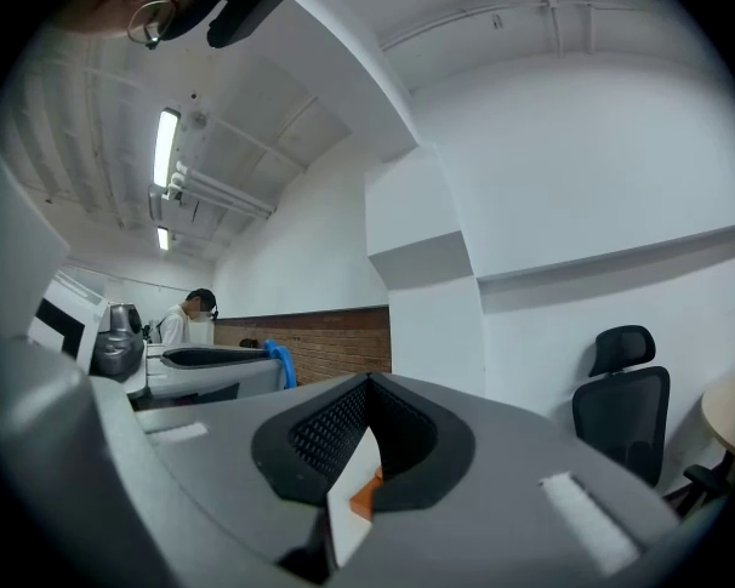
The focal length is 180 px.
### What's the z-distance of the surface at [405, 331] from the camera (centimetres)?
83.2 cm

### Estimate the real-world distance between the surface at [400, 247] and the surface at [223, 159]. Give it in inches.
99.6 in

